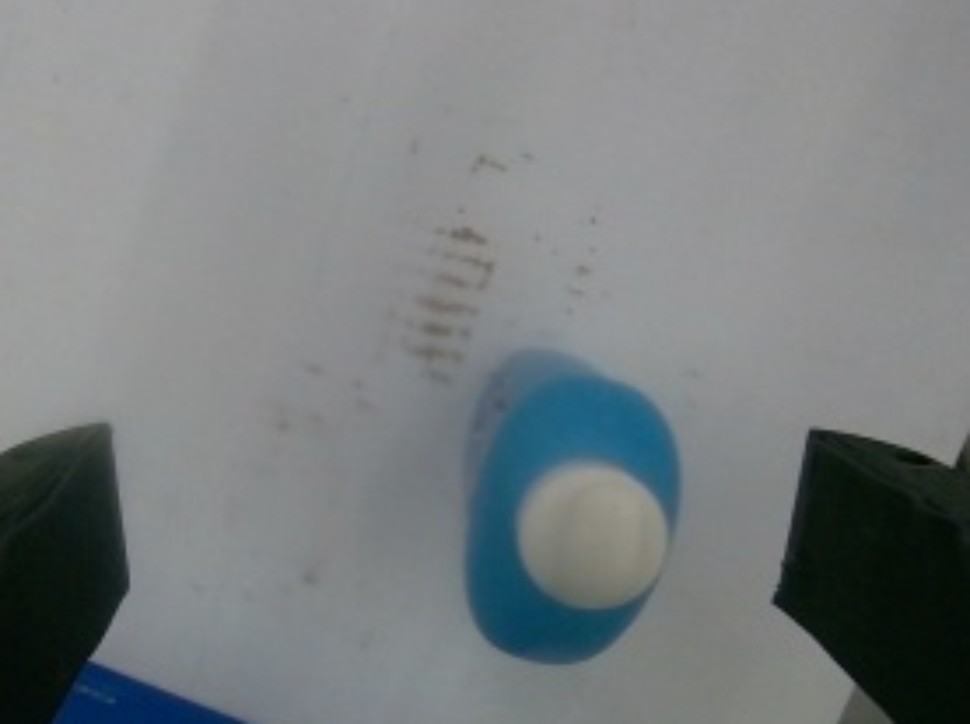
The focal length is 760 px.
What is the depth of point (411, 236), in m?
0.350
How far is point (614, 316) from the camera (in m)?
0.343
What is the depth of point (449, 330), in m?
0.352
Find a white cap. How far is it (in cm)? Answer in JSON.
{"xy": [586, 533], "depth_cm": 16.6}
